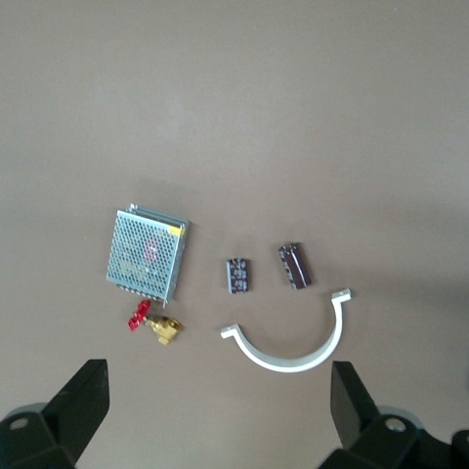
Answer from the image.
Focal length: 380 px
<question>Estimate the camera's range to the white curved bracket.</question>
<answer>0.563 meters.</answer>
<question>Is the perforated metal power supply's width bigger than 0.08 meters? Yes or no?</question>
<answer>Yes.</answer>
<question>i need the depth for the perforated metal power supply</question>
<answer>0.544 meters.</answer>
